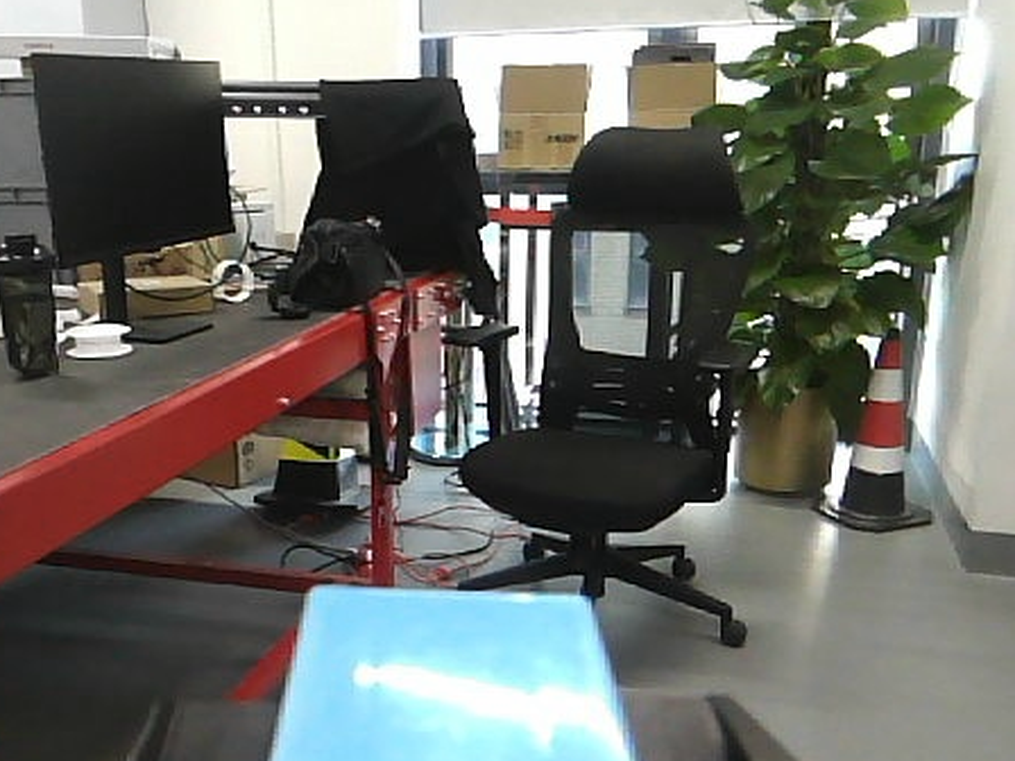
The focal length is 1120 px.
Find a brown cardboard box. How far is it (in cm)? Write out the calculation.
Position in the image: (542, 96)
Opposite edges: (501, 116), (582, 119)
Apparent size = √((582 − 501)² + (119 − 116)²) = 81 px
Actual size ≈ 23.5 cm
Depth = focal length × actual size / apparent size = 1120 × 23.5 / 81 = 324.9 cm
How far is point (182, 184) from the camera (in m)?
1.995
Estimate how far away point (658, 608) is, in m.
2.580
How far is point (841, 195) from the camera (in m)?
2.982
